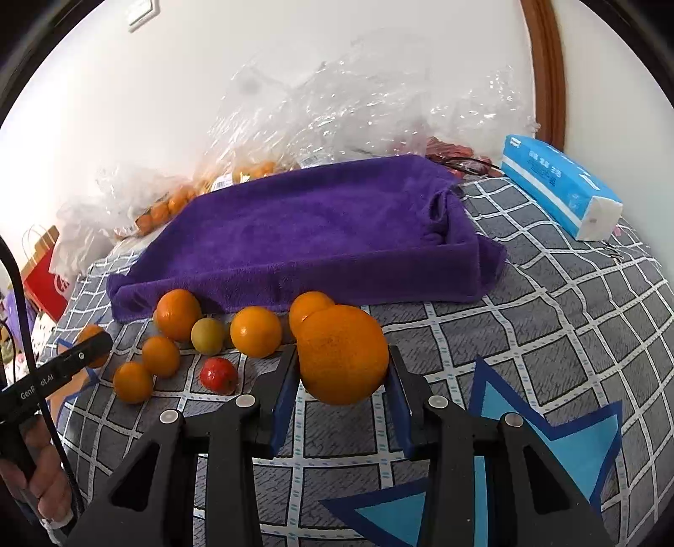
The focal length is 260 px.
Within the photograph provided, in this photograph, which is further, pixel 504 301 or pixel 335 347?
pixel 504 301

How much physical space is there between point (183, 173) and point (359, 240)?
18.22 inches

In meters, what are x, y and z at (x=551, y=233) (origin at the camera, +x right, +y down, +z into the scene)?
(0.194, -0.049, 0.179)

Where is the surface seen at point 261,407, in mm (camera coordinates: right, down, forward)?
(-24, 37, 70)

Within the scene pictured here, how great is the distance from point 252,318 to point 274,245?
0.377 feet

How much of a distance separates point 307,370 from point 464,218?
156 millimetres

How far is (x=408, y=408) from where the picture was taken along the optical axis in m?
0.071

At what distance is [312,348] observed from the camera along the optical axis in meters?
0.096

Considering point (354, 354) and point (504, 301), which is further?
point (504, 301)

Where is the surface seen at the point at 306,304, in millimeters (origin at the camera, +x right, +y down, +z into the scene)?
(-21, 10, 152)

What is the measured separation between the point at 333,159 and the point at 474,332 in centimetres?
28.8

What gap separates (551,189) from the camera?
191mm

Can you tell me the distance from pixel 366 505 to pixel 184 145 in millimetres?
603

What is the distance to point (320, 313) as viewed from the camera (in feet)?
0.353

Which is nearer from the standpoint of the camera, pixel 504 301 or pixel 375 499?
pixel 375 499

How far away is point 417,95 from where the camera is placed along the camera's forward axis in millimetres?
243

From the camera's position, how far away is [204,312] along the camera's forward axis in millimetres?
191

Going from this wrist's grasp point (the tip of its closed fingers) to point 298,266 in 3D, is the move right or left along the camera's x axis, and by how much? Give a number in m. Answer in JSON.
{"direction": "left", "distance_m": 0.028}

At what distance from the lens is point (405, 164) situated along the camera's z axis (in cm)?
28.6

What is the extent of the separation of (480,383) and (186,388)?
183mm

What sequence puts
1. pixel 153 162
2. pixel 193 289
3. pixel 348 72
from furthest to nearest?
pixel 153 162 → pixel 348 72 → pixel 193 289

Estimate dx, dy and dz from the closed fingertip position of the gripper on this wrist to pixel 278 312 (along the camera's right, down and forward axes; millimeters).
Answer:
(-47, -18, 54)

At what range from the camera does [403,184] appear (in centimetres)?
27.2

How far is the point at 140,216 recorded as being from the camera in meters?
0.347

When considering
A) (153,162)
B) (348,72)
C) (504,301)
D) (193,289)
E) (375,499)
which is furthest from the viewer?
(153,162)

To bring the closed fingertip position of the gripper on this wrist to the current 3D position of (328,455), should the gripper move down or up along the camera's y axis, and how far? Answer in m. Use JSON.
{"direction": "down", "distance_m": 0.046}

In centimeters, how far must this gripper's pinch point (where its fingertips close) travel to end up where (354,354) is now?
3.8
